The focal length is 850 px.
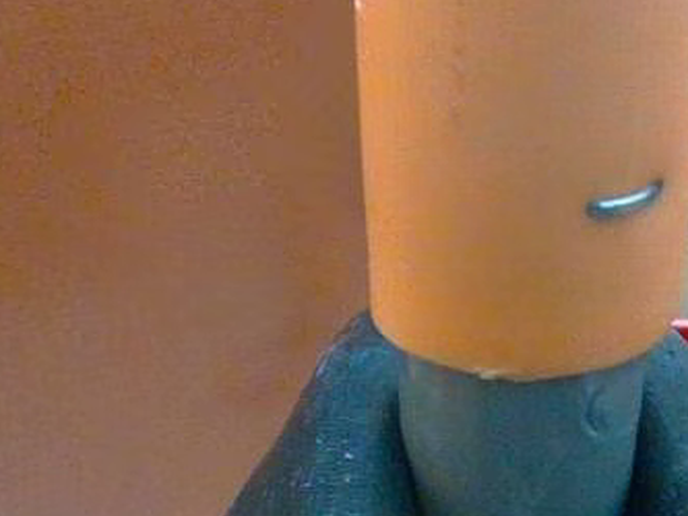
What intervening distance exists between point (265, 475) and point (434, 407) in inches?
0.63

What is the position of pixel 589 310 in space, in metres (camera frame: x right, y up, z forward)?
(0.017, -0.004, 0.057)

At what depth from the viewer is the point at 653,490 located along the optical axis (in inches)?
2.49

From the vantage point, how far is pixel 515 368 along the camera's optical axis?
58mm

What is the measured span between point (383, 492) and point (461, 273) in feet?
0.06

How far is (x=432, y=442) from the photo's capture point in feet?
0.21

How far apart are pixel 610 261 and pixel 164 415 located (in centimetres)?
87.3

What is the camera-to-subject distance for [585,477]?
0.06m

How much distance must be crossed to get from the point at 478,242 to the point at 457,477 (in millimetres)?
19

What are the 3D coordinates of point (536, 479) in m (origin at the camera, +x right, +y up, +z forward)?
(0.014, -0.017, 0.061)

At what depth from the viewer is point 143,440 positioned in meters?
0.90

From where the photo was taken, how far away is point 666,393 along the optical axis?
2.68 inches

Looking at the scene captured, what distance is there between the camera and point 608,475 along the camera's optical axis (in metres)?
0.06

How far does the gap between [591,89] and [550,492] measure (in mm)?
30

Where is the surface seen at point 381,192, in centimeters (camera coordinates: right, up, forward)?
(0.3, 0.5, 6.0)

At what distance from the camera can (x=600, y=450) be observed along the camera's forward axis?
61 mm

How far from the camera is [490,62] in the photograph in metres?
0.05
